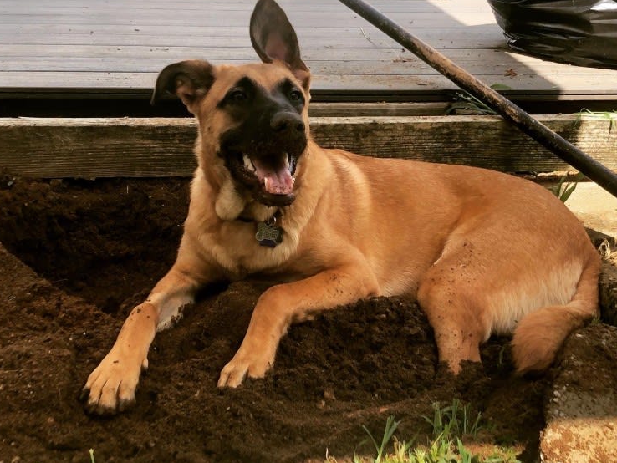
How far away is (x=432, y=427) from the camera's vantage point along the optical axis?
2.03 meters

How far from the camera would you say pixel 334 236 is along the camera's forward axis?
9.76ft

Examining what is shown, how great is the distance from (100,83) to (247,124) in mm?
1786

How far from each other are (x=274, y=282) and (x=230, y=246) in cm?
29

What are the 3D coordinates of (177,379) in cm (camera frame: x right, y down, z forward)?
(-49, 55, 224)

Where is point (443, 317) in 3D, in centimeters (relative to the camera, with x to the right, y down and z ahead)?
(58, 37, 258)

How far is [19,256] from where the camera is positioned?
333 centimetres

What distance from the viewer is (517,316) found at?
2.71 meters

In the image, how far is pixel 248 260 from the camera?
2797 mm

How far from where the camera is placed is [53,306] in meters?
2.71

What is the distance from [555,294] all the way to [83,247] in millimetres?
2551

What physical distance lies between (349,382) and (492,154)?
2187mm

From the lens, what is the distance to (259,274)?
2.87 m

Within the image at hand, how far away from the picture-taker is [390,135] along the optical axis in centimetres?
378

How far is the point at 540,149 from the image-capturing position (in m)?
3.87

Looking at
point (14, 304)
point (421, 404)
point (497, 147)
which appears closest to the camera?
point (421, 404)

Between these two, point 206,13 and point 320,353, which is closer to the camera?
point 320,353

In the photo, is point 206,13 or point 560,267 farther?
point 206,13

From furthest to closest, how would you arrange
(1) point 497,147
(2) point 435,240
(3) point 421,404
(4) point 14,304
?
(1) point 497,147 > (2) point 435,240 > (4) point 14,304 > (3) point 421,404

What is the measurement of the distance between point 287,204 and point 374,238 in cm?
76

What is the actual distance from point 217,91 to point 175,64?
23 cm

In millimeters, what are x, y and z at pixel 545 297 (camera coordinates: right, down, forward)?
(1085, 304, 2760)
